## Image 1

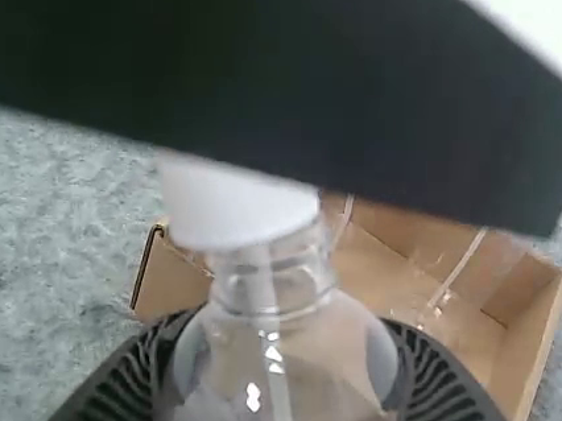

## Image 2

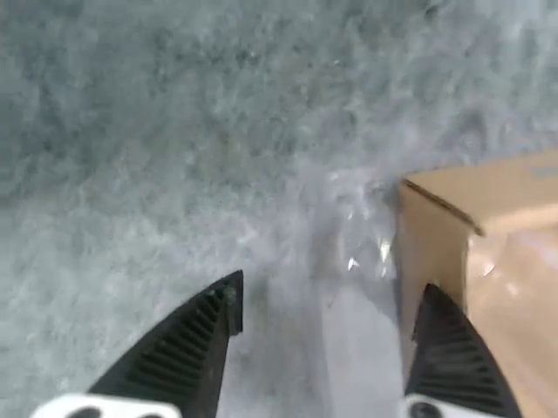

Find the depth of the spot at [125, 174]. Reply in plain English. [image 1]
Roughly 32.1 cm.
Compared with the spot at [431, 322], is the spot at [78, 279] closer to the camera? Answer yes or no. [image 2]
No
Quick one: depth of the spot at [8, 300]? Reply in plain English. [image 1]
It's about 24.3 cm away.
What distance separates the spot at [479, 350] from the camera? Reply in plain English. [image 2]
9.0 cm or so.
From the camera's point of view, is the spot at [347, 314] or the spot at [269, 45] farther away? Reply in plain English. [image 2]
The spot at [347, 314] is deeper.
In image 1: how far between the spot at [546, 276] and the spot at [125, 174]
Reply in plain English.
It's about 21.7 cm.
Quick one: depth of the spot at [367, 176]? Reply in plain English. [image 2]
Somewhere near 15.3 cm.
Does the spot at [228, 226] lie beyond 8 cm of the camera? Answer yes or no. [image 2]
Yes
